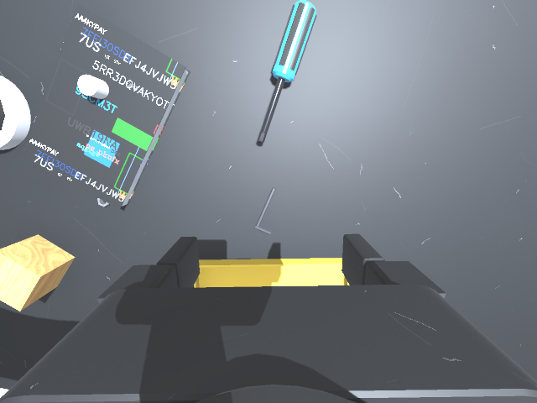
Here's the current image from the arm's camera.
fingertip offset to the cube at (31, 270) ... Left 276mm, down 85mm and forward 141mm
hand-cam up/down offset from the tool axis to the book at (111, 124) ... Up 80mm
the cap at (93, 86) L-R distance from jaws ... Left 186mm
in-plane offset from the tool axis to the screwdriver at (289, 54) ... Right 22mm and up 152mm
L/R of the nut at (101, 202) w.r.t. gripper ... Left
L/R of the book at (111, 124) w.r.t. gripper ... Left
